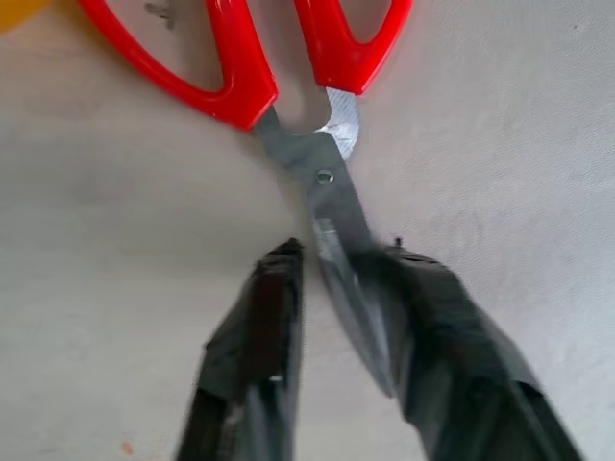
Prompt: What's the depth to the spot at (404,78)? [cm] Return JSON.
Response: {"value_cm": 9.6}

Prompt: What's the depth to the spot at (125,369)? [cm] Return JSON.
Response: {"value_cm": 10.9}

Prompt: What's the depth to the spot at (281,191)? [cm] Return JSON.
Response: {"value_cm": 9.9}

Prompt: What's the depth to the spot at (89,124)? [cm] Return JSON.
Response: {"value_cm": 9.4}

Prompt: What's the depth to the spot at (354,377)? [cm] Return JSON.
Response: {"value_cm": 10.9}

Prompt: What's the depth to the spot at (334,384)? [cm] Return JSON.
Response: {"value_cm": 10.7}

